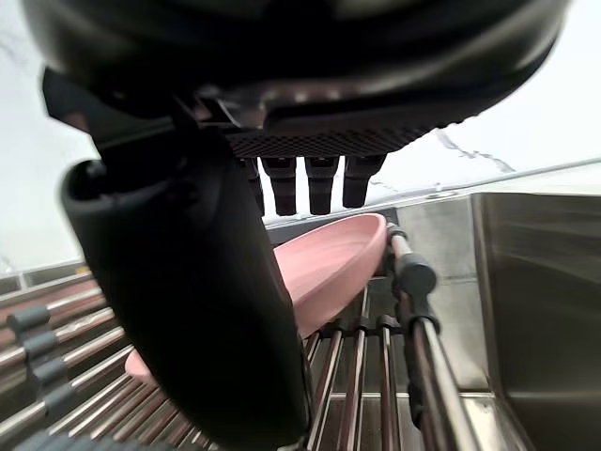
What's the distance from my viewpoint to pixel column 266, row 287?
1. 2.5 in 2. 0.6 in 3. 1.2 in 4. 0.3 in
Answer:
1
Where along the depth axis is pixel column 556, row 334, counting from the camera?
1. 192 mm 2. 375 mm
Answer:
1
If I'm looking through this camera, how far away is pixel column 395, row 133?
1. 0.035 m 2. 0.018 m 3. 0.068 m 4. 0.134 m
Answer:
3
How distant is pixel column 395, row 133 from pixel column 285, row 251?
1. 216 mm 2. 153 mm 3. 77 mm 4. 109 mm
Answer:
1
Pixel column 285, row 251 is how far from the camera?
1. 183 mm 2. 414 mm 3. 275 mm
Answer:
3
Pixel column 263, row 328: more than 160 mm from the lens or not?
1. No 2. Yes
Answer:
1
